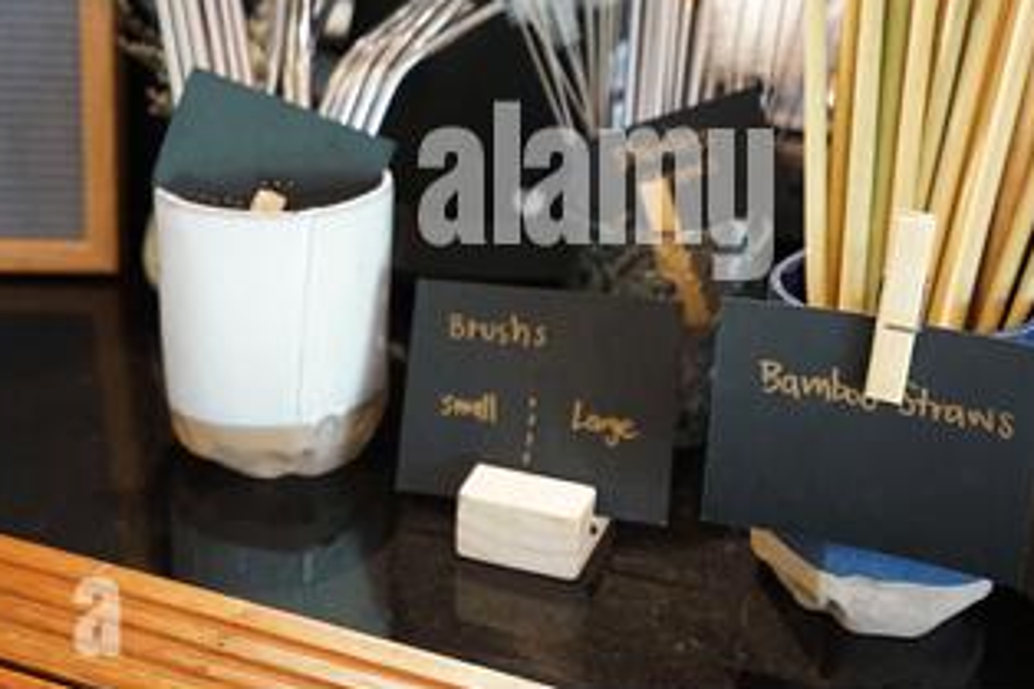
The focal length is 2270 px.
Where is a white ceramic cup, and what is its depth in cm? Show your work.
Pixel: (274, 331)
Edge pixels: (271, 476), (278, 215)
Size in pixels = √((278 − 271)² + (476 − 215)²) = 261 px
Real size ≈ 8.6 cm
Depth = focal length × real size / size in pixels = 2270 × 8.6 / 261 = 74.8 cm
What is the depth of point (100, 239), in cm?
91.5
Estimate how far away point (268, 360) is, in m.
0.745
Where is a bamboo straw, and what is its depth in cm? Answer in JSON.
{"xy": [999, 126], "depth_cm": 66.6}
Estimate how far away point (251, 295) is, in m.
0.737
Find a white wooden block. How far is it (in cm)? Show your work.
Pixel: (528, 522)
Edge pixels: (459, 506), (600, 539)
Size in pixels = √((600 − 459)² + (539 − 506)²) = 145 px
Real size ≈ 4.6 cm
Depth = focal length × real size / size in pixels = 2270 × 4.6 / 145 = 72.0 cm
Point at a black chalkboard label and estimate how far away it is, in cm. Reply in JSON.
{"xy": [877, 446], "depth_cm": 67.7}
